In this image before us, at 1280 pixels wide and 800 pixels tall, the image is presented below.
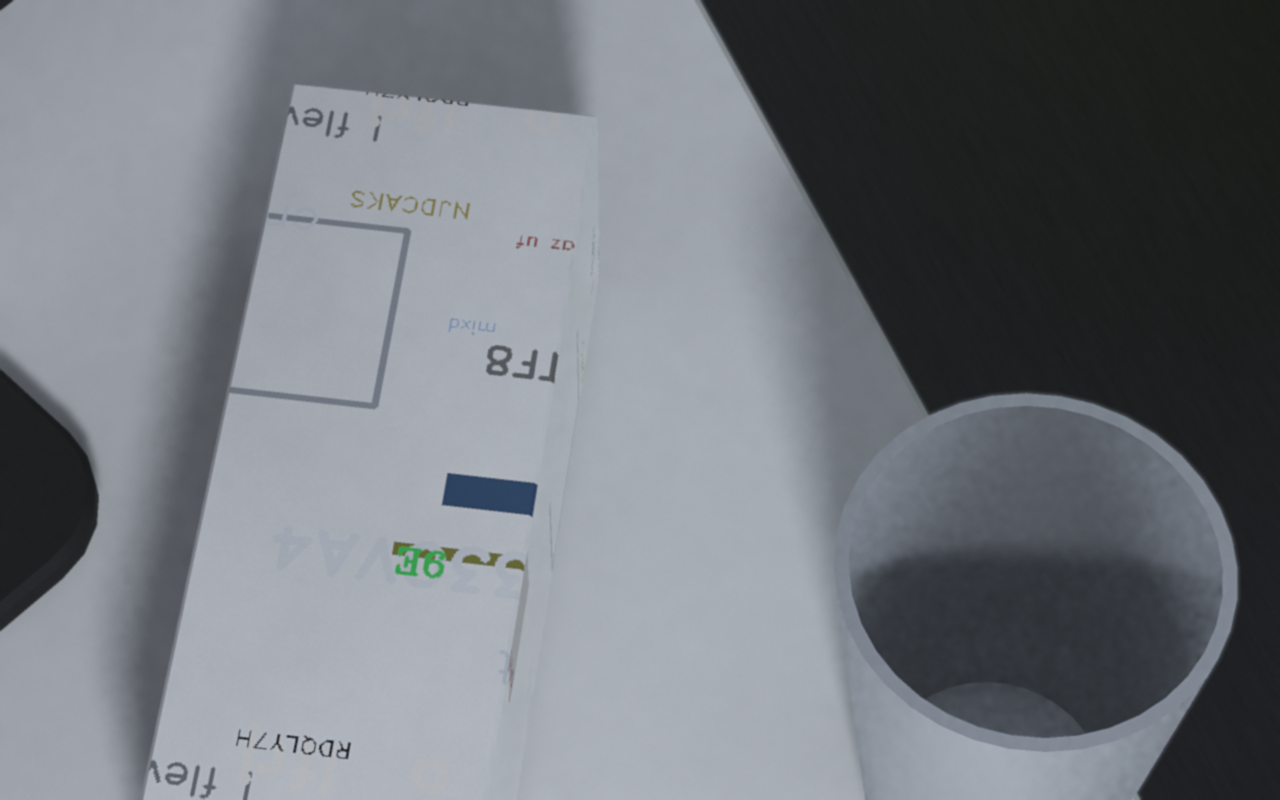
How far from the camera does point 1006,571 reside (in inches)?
32.38

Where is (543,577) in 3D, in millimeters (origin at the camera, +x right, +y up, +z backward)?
(-22, -40, -852)

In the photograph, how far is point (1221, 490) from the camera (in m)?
1.612

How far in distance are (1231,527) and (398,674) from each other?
0.872m

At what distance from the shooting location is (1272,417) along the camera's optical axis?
163.1cm

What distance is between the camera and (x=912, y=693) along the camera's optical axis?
0.741m

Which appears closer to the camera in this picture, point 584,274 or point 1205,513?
point 1205,513

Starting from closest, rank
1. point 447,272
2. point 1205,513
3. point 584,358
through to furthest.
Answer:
point 1205,513 < point 447,272 < point 584,358

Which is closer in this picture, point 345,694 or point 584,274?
point 345,694

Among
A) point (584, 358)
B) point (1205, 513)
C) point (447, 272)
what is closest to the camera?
point (1205, 513)

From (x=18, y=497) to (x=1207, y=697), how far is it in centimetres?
79.3

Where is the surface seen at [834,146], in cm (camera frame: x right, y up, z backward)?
(8.8, 11.5, -170.1)

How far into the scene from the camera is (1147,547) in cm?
79.1

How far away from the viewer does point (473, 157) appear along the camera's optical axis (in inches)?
33.52

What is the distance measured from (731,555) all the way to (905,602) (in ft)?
0.241

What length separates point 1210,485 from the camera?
161.4cm

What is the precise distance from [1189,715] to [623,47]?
0.686m

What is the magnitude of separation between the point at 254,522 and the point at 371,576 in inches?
1.13

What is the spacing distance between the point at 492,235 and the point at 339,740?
0.128 meters

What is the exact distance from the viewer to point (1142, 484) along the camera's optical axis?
779 millimetres

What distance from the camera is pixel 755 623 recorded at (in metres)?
0.871

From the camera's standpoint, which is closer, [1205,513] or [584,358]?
[1205,513]

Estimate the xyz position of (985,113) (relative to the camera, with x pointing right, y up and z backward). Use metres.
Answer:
(0.158, 0.131, -1.711)
